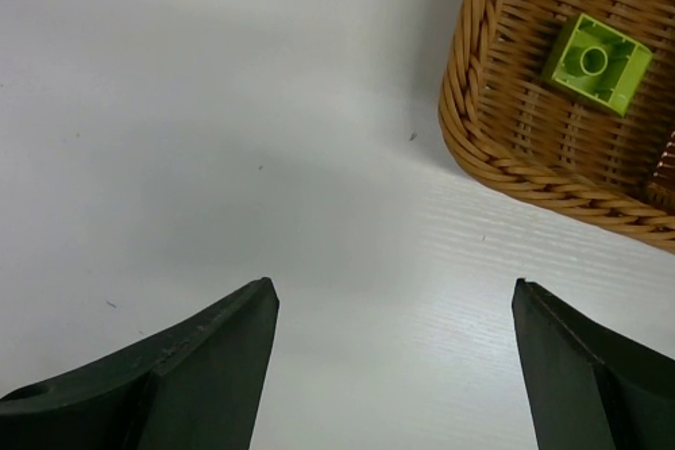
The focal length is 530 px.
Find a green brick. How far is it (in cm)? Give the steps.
Position in the image: (596, 62)
Opposite edges: (555, 43), (639, 84)
Apparent size = sqrt((639 - 555)**2 + (84 - 43)**2) = 93 px
Physical size ~ 4.4 cm
Distance from the camera = focal length * physical size / apparent size = 530 * 4.4 / 93 = 25.1 cm
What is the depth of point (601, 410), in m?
0.08
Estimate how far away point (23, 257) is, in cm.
28.0
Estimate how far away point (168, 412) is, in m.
0.09
